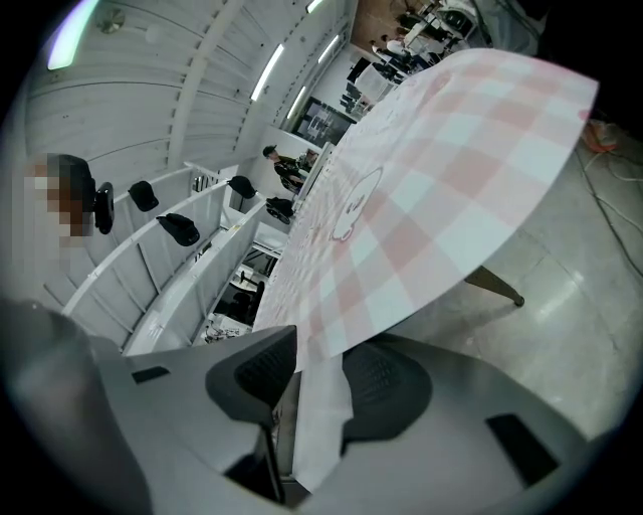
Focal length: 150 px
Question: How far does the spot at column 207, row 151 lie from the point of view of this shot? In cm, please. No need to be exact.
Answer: Around 200 cm.

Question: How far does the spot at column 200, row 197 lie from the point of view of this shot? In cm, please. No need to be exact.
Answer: Around 87 cm.

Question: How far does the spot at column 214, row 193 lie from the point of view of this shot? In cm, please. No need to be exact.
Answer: Around 104 cm.

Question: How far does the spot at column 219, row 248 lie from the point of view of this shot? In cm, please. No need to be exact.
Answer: Around 71 cm.

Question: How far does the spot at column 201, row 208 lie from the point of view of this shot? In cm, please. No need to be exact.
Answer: Around 96 cm.

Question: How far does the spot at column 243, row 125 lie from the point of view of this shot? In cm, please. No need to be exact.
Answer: Around 244 cm.

